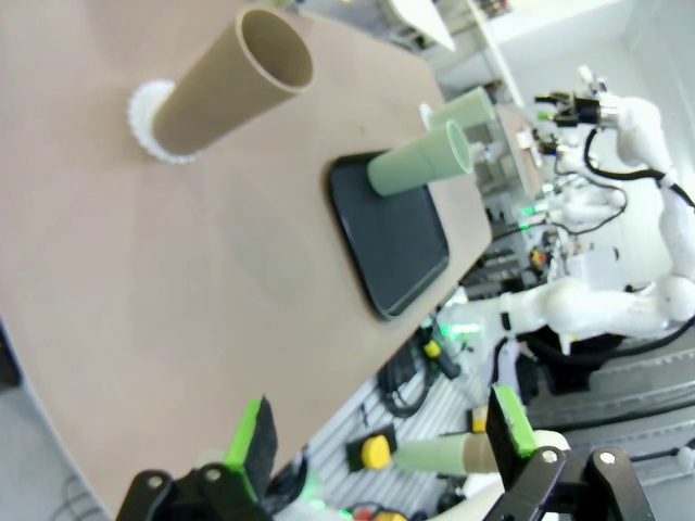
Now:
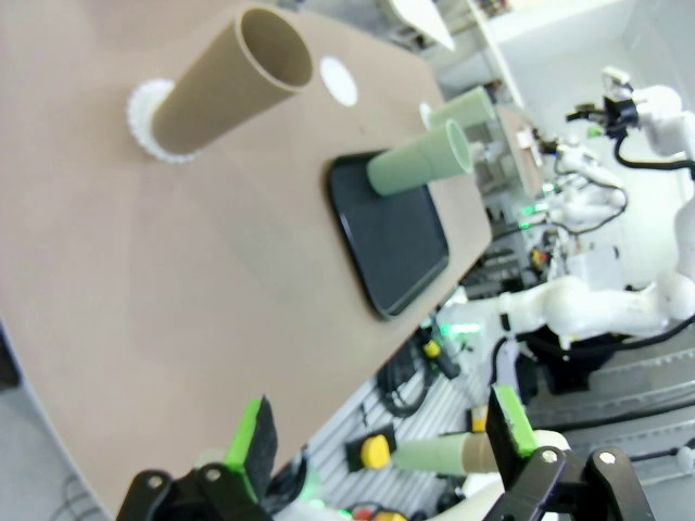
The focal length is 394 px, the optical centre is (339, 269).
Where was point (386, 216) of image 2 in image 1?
[386, 217]
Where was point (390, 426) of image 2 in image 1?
[390, 426]
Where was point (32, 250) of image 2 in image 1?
[33, 250]
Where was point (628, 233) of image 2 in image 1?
[628, 234]
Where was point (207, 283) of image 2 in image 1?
[208, 284]
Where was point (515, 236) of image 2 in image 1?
[515, 236]
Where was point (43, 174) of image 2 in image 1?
[45, 174]
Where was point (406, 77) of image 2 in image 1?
[406, 78]
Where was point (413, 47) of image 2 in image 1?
[413, 47]
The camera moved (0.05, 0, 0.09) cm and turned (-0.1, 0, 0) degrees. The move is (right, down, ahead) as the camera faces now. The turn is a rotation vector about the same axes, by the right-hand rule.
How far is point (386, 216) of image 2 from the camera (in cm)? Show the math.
Same point in image 1: (386, 217)
Lens distortion: small
Corrected for the turn = (386, 217) rotated by (0.1, 0, 0) degrees = (386, 216)
Disparity in x = 386 - 386 = 0 px, too small to triangulate
Depth ≈ 66.7 cm
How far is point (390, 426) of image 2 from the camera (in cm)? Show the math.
Same point in image 1: (390, 426)
Lens distortion: too large to triangulate
Depth ≈ 77.0 cm
